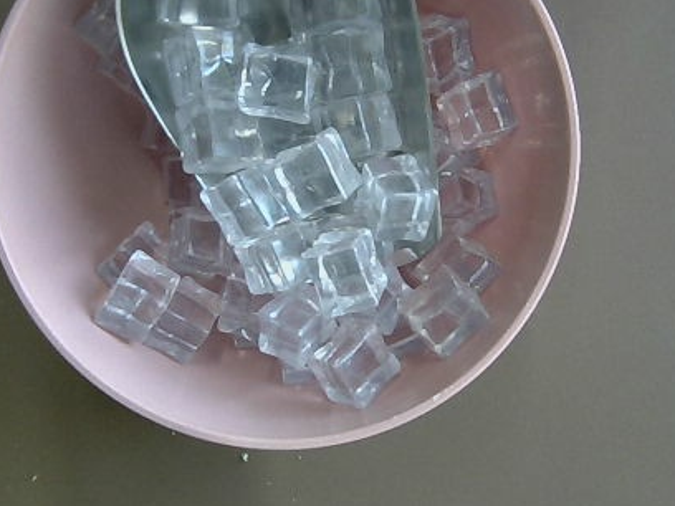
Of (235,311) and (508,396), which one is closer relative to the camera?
(235,311)

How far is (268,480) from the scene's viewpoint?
1.177 feet

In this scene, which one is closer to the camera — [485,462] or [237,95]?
[237,95]

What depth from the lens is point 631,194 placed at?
1.152 feet

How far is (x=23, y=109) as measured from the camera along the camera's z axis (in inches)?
10.62

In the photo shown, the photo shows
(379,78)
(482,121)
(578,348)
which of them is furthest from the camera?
(578,348)

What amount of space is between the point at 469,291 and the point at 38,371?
0.208m

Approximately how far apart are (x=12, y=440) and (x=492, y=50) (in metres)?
0.277

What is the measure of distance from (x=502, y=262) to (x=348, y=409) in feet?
0.261

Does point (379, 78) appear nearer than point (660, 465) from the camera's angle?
Yes

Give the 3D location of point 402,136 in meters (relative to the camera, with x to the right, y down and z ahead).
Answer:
(0.023, -0.040, 0.264)

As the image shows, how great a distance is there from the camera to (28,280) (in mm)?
263

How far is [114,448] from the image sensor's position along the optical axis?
35.9 centimetres

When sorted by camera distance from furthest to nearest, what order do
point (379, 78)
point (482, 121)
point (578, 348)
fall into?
point (578, 348), point (482, 121), point (379, 78)

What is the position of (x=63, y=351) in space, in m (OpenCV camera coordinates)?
(-0.092, 0.033, 0.258)

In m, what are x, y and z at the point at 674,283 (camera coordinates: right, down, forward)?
(0.157, 0.014, 0.352)

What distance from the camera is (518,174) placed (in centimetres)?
29.4

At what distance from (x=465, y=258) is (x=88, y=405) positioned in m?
0.193

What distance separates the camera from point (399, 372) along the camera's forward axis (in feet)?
0.916

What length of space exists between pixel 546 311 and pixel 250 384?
0.144m

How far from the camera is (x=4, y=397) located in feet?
1.179

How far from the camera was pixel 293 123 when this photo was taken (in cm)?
26.5

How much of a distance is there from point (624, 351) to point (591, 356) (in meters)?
0.016
